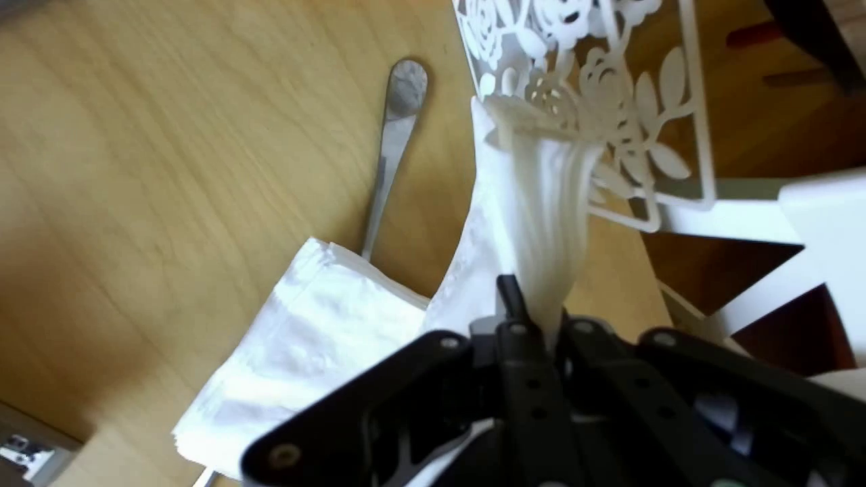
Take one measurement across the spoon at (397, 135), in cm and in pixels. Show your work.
True size ~ 12.4 cm
Endpoints: (374, 254), (413, 59)
Size in pixels = sqrt((413 - 374)**2 + (254 - 59)**2) = 199 px
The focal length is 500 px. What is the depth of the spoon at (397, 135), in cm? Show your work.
Depth = focal length * true size / size in pixels = 500 * 12.4 / 199 = 31.2 cm
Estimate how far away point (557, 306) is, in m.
0.141
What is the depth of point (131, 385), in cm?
31.0
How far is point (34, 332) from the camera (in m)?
0.290
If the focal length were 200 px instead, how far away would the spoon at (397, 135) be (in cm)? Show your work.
Depth = focal length * true size / size in pixels = 200 * 12.4 / 199 = 12.5 cm
